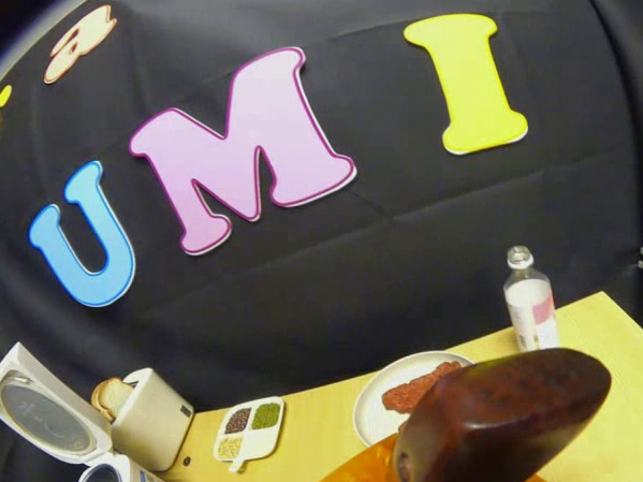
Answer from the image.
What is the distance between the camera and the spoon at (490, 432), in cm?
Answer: 3.9 cm
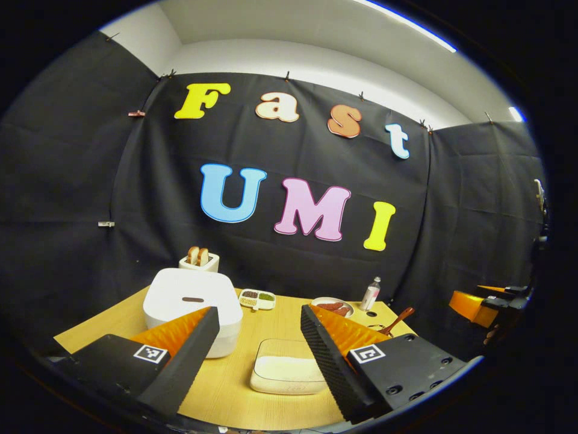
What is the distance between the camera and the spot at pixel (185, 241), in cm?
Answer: 85.4 cm
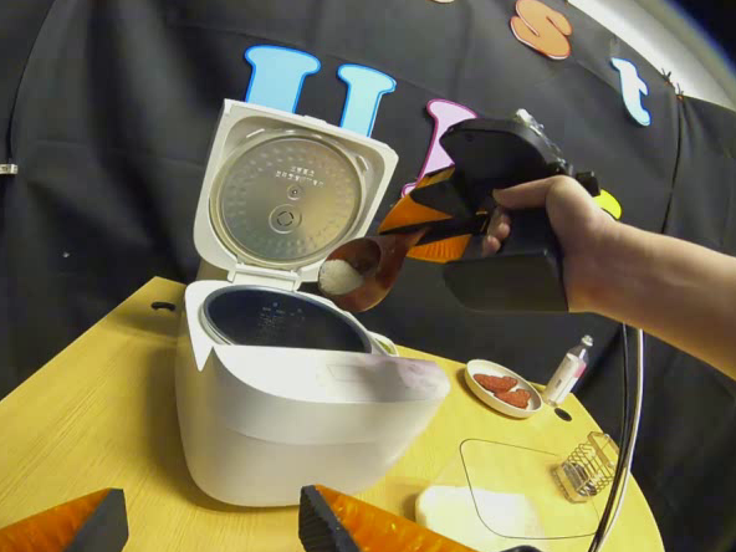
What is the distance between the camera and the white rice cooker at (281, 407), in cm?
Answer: 26.1 cm
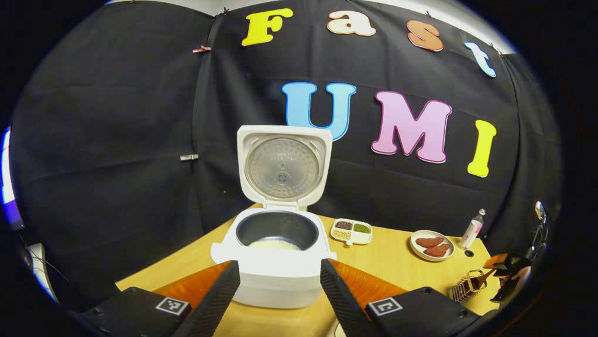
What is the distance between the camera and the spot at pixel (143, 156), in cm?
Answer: 63.6 cm
